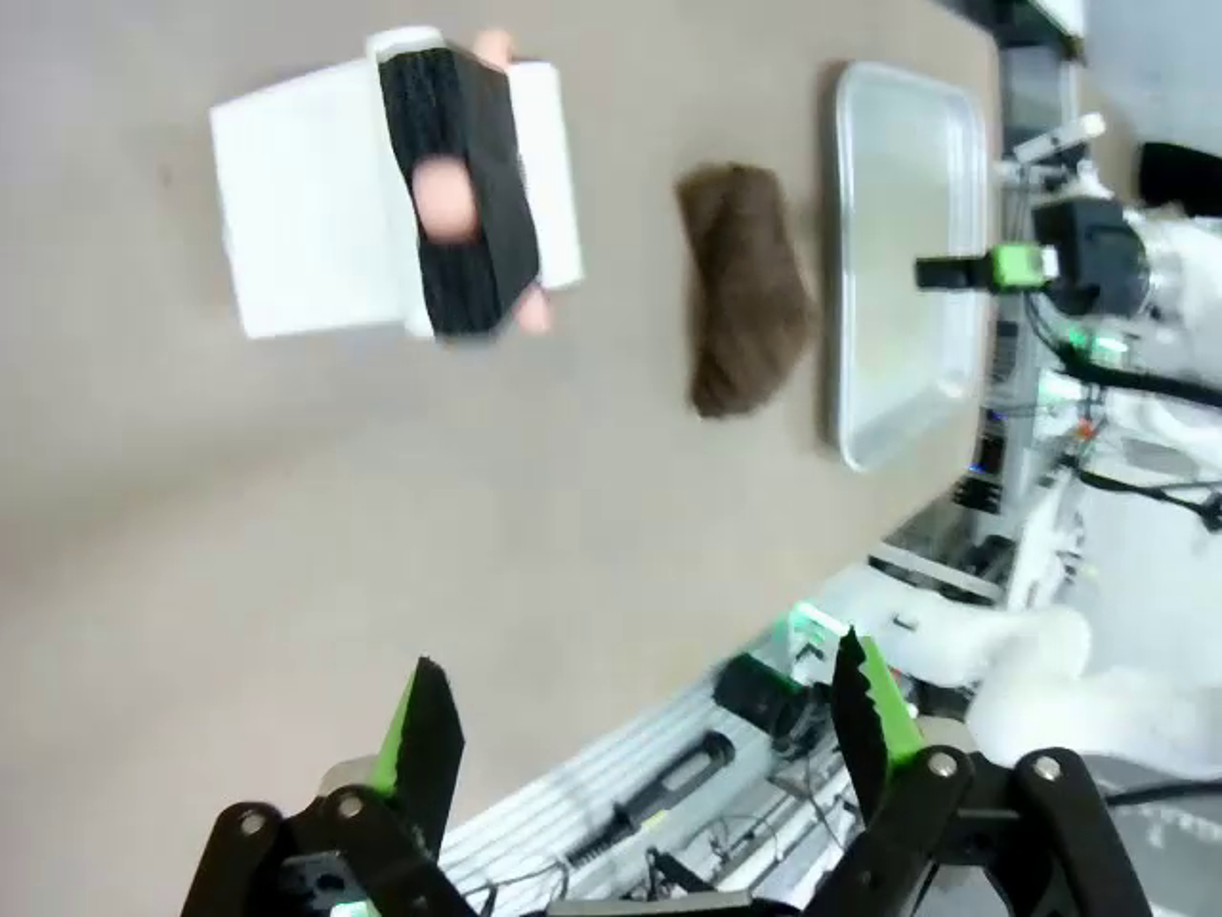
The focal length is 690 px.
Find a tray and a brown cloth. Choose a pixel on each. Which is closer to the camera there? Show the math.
Tray: pixel (909, 132), depth: about 56.3 cm
Brown cloth: pixel (753, 310), depth: about 42.3 cm
Comparison: 42.3 < 56.3
Closer: brown cloth
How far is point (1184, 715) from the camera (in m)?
0.619
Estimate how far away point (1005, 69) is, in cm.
267.5
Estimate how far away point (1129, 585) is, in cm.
291.0
